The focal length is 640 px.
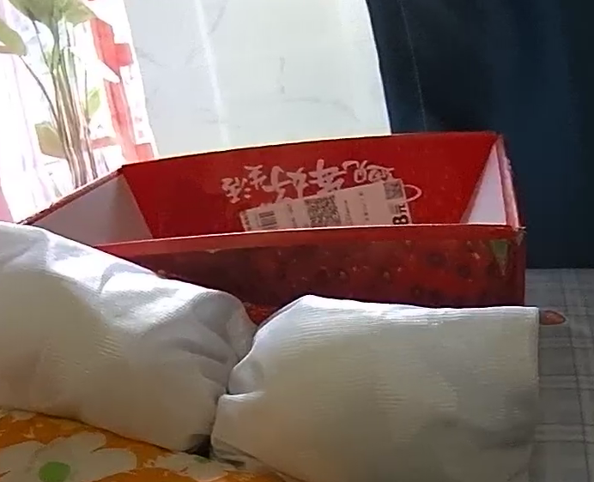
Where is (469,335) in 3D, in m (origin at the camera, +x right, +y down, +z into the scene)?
(0.050, 0.026, 0.181)

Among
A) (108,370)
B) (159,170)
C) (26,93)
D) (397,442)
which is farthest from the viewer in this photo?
(26,93)

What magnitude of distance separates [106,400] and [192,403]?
32 mm

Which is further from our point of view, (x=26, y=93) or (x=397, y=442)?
(x=26, y=93)

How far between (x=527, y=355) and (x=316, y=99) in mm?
2019

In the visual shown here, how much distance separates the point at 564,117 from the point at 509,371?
41.5 centimetres

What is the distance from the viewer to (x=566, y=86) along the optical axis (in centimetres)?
50.8

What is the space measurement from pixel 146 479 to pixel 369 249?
12.3cm

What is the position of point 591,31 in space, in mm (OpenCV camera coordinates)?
(239, -187, 476)

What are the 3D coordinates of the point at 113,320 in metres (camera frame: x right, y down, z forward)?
(-0.065, 0.027, 0.220)

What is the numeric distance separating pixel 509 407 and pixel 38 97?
0.891 m

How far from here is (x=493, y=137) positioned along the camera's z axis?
0.441 meters

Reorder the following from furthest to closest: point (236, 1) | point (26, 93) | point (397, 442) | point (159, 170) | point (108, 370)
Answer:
point (236, 1) → point (26, 93) → point (159, 170) → point (108, 370) → point (397, 442)

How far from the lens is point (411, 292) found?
0.256m

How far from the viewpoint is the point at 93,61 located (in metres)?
1.026

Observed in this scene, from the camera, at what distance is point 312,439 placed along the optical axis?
195 mm

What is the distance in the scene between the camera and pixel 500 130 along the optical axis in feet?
1.822

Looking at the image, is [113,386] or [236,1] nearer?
[113,386]

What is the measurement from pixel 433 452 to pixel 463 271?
8.5cm

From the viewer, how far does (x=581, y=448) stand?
29.7cm

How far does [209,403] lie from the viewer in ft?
0.730

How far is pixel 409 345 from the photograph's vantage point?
0.187 metres
